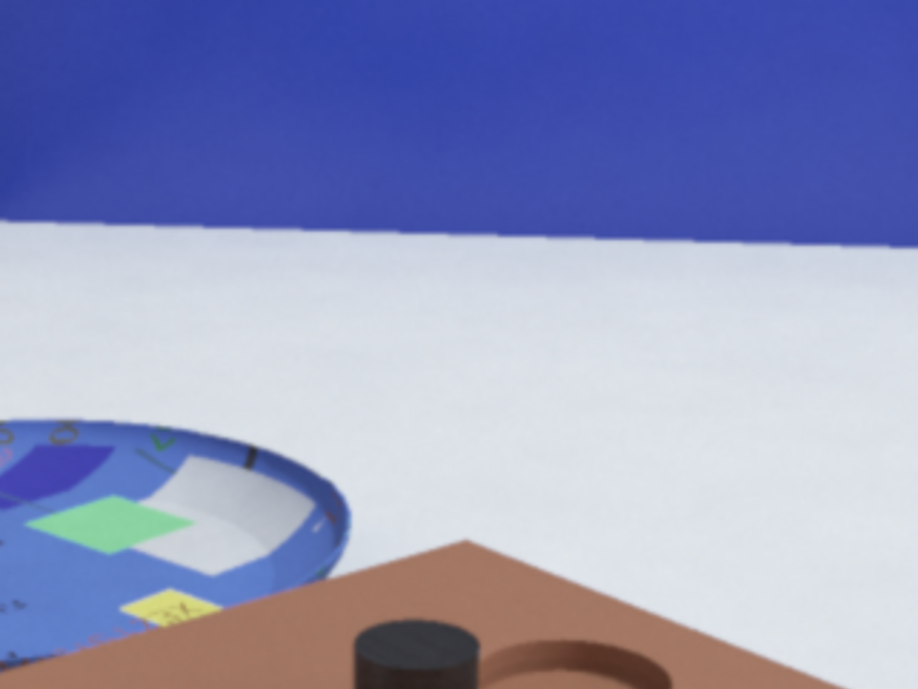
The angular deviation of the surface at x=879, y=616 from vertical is 90 degrees.
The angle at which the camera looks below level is 14 degrees.
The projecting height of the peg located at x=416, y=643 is 0.9 inches.
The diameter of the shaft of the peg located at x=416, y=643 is 1.0 inches.
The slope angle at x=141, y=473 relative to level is 29 degrees.
